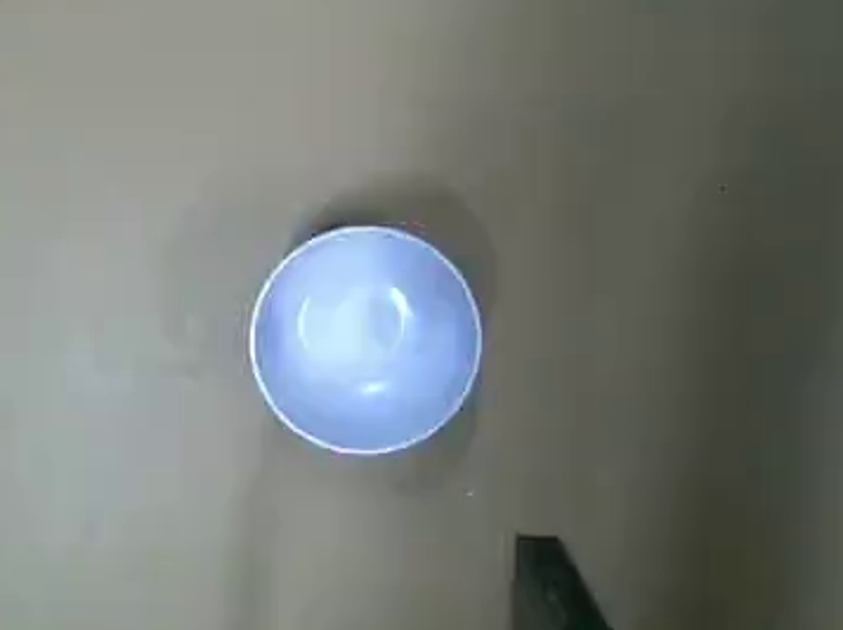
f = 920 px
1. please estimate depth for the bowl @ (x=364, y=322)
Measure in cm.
58.9 cm
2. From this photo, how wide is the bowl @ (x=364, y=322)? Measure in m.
0.138 m
